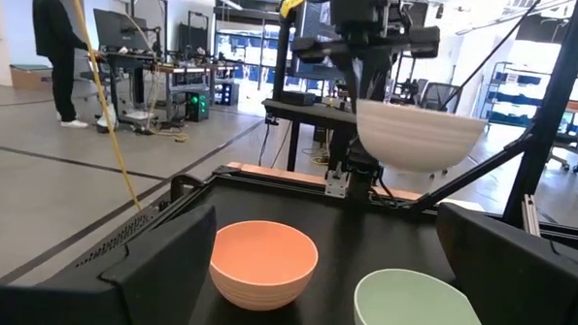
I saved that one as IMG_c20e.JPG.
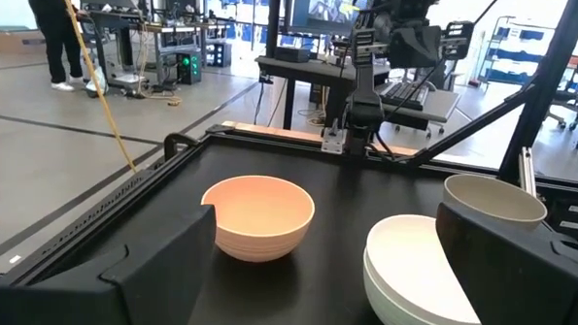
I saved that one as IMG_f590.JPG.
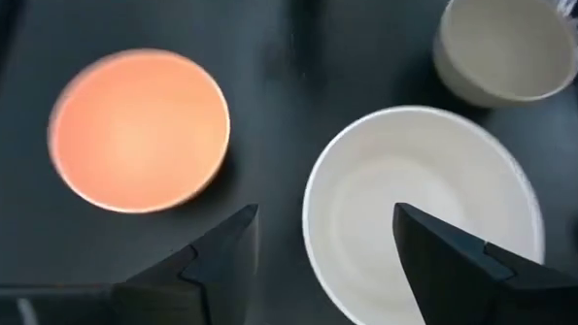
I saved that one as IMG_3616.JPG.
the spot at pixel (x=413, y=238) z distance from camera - 0.09 m
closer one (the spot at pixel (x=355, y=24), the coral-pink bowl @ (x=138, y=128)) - The coral-pink bowl @ (x=138, y=128)
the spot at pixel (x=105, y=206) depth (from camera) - 0.27 m
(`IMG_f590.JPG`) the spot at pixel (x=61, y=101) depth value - 3.46 m
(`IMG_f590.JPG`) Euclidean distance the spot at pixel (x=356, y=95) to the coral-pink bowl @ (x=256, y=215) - 0.37 m
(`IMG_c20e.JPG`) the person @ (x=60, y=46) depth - 3.39 m
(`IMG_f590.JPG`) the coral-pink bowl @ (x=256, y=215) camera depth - 0.48 m
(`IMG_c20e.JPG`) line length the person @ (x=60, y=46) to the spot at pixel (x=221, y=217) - 3.81 m
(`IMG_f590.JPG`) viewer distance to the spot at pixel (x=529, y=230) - 0.45 m
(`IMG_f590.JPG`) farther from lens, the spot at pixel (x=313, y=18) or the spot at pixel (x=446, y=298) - The spot at pixel (x=313, y=18)
